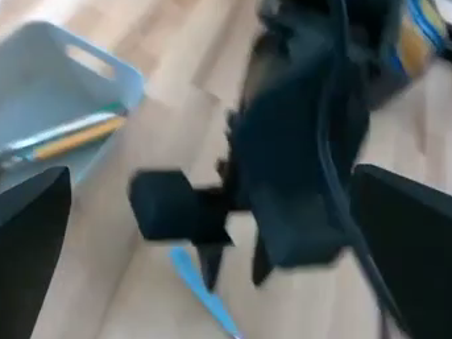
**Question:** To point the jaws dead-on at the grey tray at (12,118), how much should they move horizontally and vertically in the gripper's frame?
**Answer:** left by 177 millimetres, then down by 104 millimetres

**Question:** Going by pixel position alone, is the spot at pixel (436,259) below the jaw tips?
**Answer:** yes

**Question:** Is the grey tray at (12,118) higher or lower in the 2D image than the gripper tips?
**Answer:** higher

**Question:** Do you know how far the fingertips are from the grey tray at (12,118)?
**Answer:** 372 millimetres

